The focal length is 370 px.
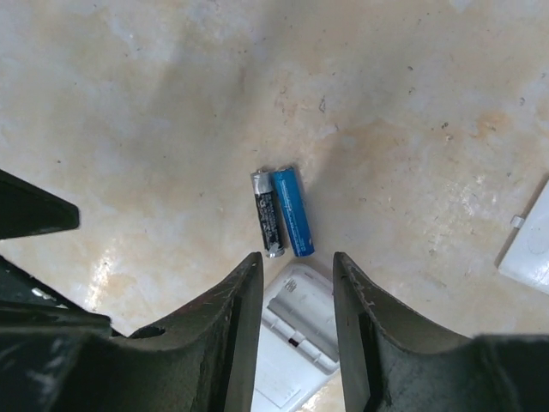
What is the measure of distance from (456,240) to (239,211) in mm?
106

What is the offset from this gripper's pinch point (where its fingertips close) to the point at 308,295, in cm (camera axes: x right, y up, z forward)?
(0.7, -2.2, 3.2)

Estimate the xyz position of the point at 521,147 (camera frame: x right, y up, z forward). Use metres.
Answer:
(0.106, 0.025, 0.148)

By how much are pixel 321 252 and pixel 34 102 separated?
169mm

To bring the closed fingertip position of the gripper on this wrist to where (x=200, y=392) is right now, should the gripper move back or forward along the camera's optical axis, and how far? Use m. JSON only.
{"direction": "back", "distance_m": 0.091}

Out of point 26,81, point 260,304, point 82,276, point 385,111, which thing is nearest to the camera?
point 260,304

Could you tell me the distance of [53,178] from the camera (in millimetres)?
215

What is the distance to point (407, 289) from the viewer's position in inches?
7.00

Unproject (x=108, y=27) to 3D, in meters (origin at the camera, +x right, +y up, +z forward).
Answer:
(-0.078, 0.085, 0.183)

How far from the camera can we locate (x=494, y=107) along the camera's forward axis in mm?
147

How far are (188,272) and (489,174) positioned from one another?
159 mm

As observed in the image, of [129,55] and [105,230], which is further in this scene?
[105,230]

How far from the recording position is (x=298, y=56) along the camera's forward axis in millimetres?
163

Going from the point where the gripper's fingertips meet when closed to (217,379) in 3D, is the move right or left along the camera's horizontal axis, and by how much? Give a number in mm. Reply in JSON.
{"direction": "left", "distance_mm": 20}

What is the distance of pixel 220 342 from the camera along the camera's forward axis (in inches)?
2.85

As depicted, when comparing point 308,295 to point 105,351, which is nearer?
point 105,351

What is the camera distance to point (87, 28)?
0.186 meters

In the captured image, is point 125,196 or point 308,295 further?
point 125,196

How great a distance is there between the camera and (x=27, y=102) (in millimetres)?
206

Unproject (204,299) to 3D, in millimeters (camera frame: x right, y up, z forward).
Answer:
(-18, -24, 96)

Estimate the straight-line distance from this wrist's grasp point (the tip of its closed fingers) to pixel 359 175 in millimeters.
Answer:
51

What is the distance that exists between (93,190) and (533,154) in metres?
0.218

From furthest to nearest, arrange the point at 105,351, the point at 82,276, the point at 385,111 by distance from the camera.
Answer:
the point at 82,276 → the point at 385,111 → the point at 105,351

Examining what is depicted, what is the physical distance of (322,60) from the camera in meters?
0.161

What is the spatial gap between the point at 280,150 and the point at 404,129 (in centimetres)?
5.7

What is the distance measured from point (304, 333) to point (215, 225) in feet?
0.235

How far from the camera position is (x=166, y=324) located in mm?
81
